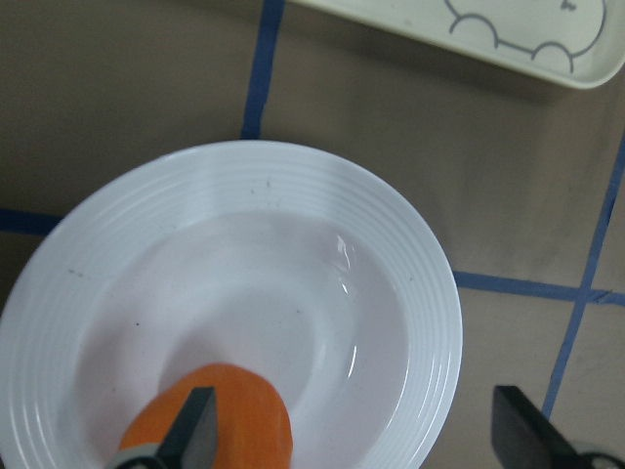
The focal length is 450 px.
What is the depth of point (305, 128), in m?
0.230
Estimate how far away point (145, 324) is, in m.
0.215
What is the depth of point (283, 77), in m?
0.222
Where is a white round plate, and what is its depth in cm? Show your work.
Pixel: (268, 258)
Edges: (7, 305), (458, 305)
Span in the image = 458 - 7 = 451 px
Actual span ≈ 20.7 cm
Depth = focal length * actual span / span in the image = 450 * 20.7 / 451 = 20.7 cm
